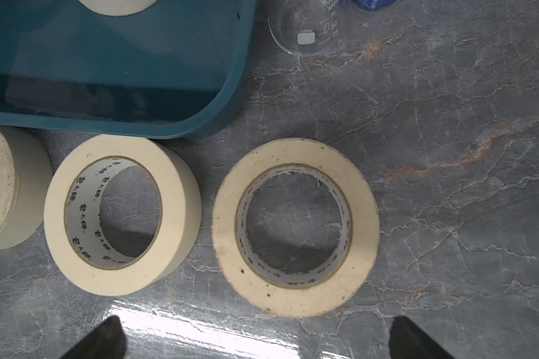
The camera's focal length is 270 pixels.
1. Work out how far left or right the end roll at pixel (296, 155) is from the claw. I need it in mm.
Best guess: 29 mm to the right.
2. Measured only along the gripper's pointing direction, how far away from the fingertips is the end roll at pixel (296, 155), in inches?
The end roll at pixel (296, 155) is 4.5 in ahead.
